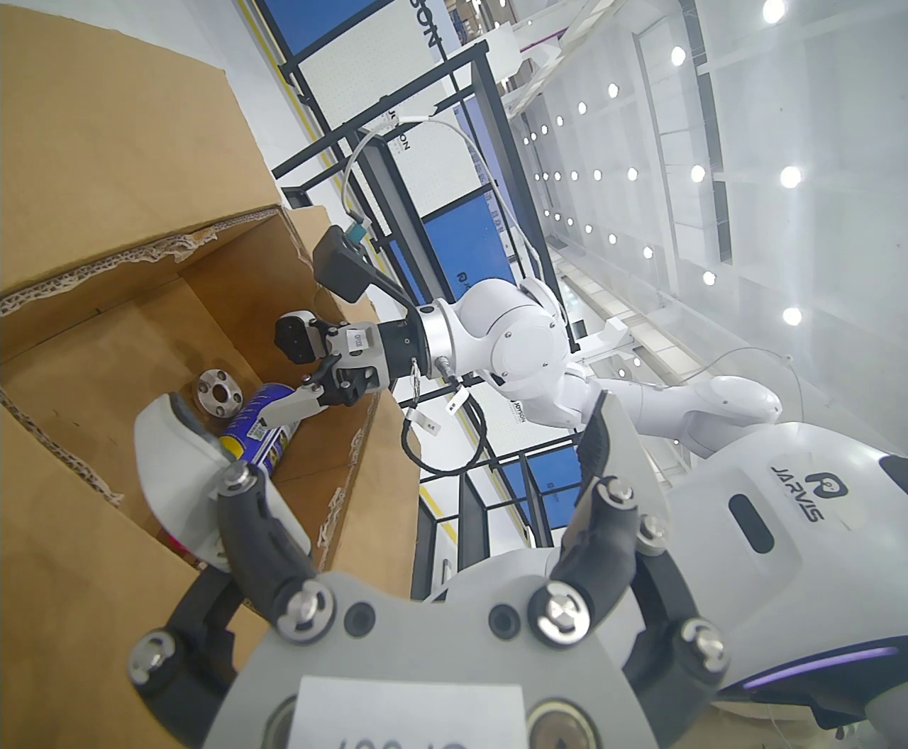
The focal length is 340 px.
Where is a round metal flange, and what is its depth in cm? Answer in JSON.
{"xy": [218, 396], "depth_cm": 36.6}
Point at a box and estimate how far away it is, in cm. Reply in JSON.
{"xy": [152, 261], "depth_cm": 19.4}
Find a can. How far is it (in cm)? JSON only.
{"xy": [247, 437], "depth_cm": 32.7}
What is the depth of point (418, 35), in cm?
224.8
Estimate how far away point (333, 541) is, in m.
0.255
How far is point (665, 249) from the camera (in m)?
4.949
